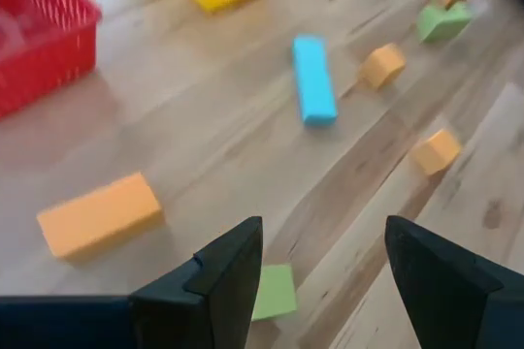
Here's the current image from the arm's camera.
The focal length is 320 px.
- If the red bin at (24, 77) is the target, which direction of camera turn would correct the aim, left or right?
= left
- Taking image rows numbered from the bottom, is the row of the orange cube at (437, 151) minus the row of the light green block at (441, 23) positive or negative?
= negative
